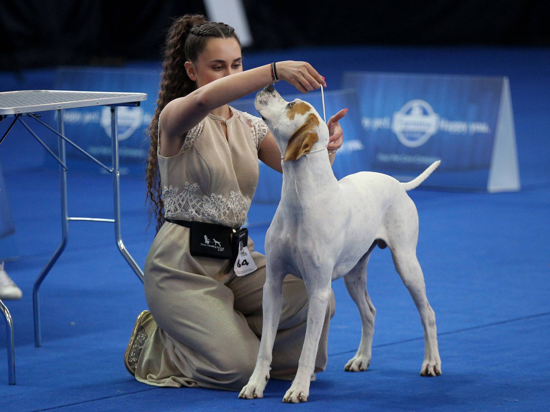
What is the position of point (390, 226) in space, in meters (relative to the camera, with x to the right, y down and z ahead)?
(0.39, 0.07, 6.06)

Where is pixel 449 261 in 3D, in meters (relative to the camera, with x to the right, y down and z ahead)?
(0.98, 0.31, 9.91)

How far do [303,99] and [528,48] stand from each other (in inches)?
915

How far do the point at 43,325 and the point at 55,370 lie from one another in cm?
129

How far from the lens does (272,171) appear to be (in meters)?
11.9

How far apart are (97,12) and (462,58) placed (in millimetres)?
6450

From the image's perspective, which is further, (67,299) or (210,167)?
(67,299)

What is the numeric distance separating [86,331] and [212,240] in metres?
1.68

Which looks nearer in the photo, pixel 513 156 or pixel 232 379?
pixel 232 379

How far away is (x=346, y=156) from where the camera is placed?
12.8 metres

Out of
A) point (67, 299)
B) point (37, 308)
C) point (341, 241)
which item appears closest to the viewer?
point (341, 241)

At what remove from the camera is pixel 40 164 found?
53.7 feet

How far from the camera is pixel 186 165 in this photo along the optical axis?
606 cm

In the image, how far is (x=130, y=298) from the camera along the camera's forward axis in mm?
8712

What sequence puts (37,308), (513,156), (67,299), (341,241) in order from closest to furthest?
(341,241) → (37,308) → (67,299) → (513,156)

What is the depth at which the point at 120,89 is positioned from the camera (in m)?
15.0

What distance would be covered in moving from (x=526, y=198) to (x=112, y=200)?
3170mm

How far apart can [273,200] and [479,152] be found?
2.39 meters

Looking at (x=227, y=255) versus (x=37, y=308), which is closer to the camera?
(x=227, y=255)

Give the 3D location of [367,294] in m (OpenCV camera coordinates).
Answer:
(0.34, 0.33, 6.48)

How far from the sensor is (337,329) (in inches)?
302

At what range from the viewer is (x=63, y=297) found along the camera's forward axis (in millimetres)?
8814

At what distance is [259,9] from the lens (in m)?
34.4
